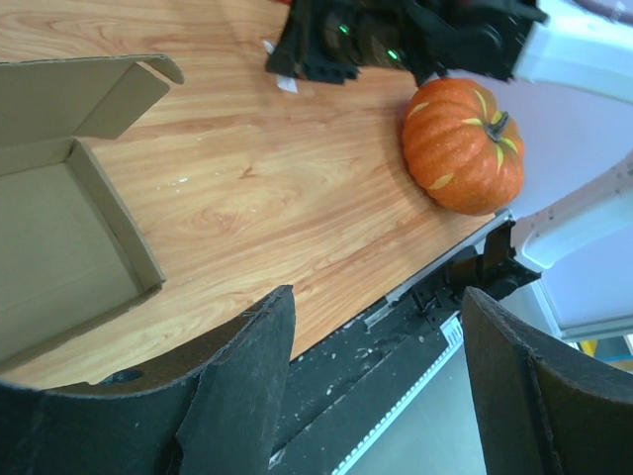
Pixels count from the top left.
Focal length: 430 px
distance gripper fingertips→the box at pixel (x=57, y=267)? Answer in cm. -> The straight-line distance between the gripper tips and the box at pixel (x=57, y=267) is 30.6 cm.
